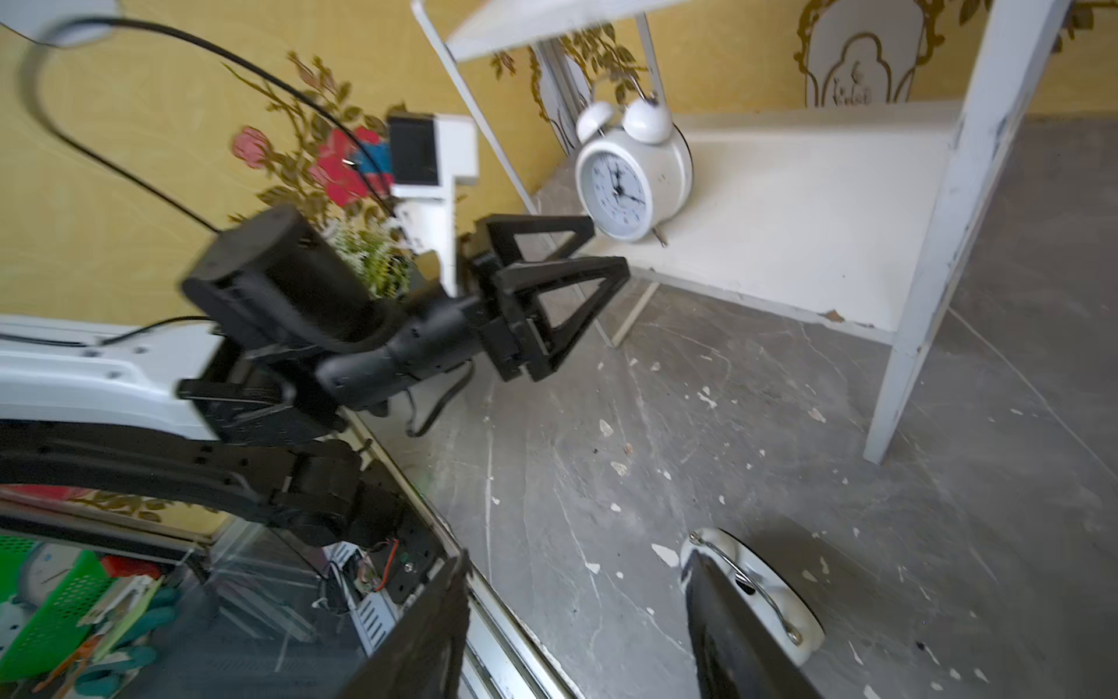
Question: Find the true width of the round white twin-bell alarm clock.
Answer: Approx. 87 millimetres

Question: For this image, determine the depth of the round white twin-bell alarm clock.
Answer: Approx. 269 millimetres

